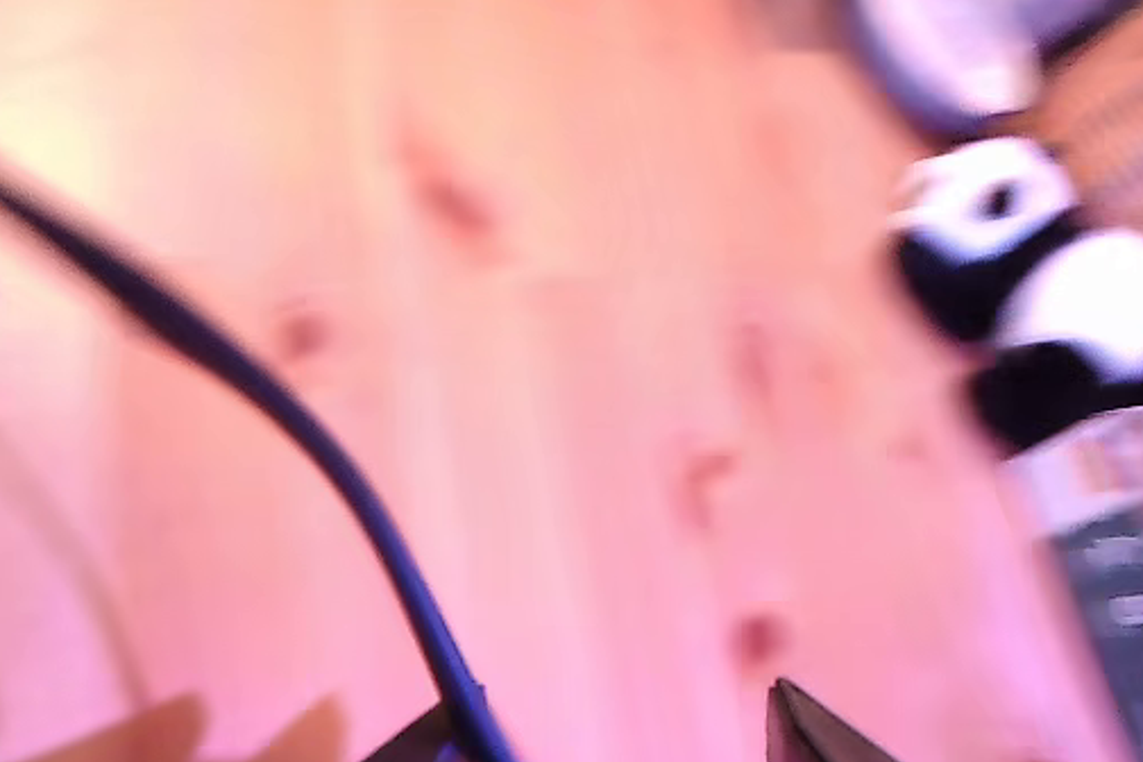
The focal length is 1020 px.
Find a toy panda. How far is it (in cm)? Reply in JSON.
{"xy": [1091, 320], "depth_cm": 48.0}
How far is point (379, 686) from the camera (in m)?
0.281
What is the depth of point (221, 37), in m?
0.339
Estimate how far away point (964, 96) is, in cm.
56.1
